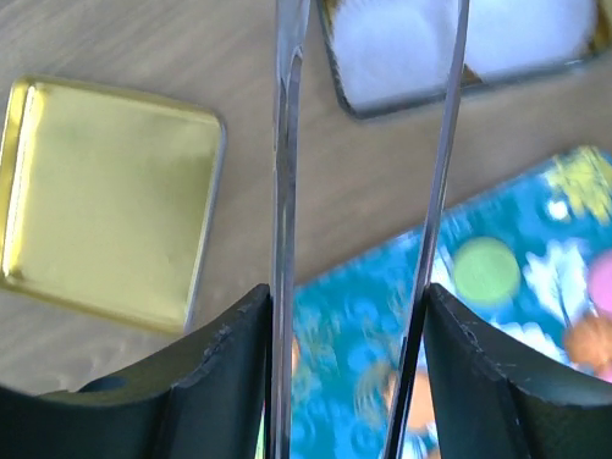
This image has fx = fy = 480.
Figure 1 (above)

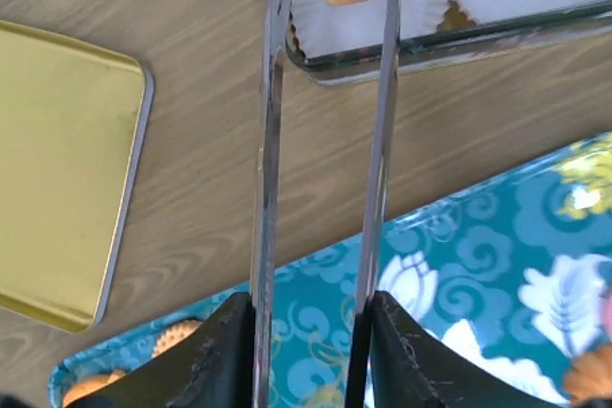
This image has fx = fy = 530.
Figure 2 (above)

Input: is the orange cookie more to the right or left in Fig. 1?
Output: Right.
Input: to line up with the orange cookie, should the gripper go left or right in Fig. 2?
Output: Right.
